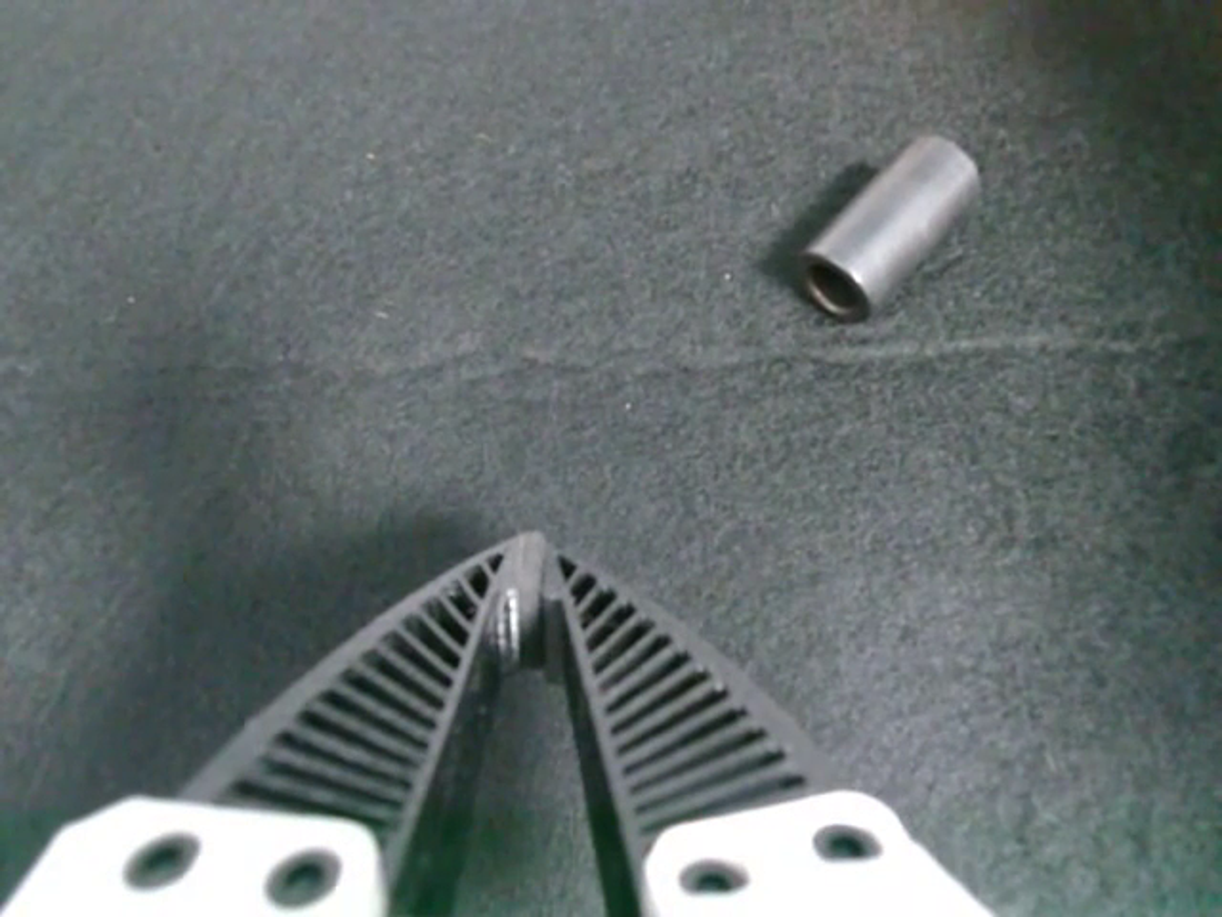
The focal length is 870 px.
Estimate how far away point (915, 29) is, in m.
0.193
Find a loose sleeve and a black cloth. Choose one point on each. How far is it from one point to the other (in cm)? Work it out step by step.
Loose sleeve: pixel (892, 228), depth ≈ 16.6 cm
Black cloth: pixel (289, 287), depth ≈ 18.4 cm
Gap in the image plane ≈ 12.2 cm
Depth gap = 18.4 − 16.6 = 1.8 cm
Total distance = √(gap in the image plane² + depth gap²) = √(12.2² + 1.8²) = 12.3 cm
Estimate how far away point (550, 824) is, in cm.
14.3
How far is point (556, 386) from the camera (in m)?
0.171
